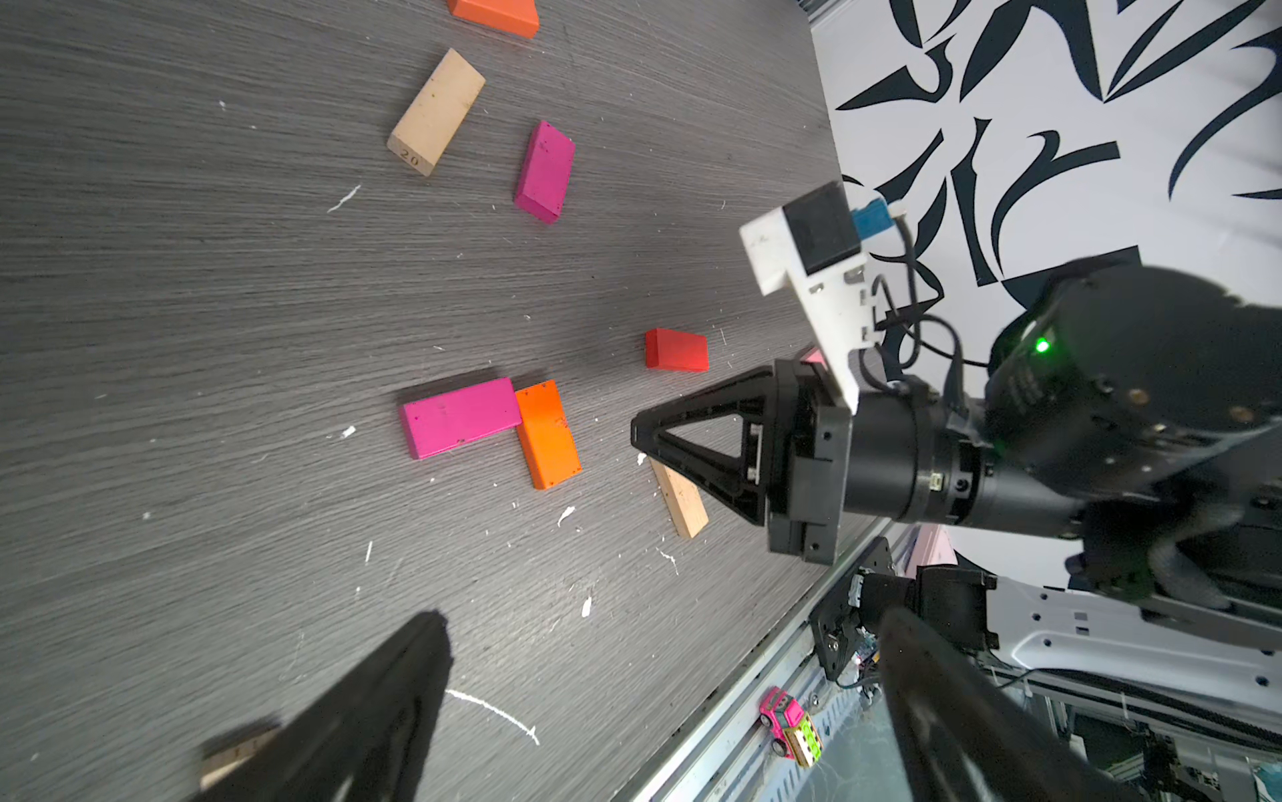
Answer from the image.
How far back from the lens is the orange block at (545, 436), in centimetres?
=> The distance between the lens and the orange block at (545, 436) is 28.0 centimetres.
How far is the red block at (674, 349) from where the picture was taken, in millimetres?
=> In this image, the depth of the red block at (674, 349) is roughly 372 millimetres.
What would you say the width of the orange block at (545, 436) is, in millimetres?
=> The orange block at (545, 436) is roughly 31 millimetres across.
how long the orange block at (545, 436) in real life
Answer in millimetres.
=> Tip to tip, the orange block at (545, 436) measures about 59 millimetres.
